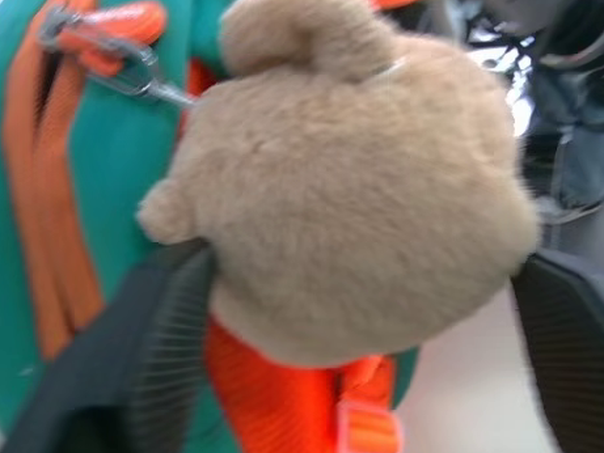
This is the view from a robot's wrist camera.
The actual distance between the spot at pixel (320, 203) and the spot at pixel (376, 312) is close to 22 millimeters.
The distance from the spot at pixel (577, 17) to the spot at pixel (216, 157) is 287 millimeters.
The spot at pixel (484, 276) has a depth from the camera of 91 millimeters.
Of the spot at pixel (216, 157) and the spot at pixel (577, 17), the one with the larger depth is the spot at pixel (577, 17).
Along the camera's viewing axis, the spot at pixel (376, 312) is 91 millimeters out.
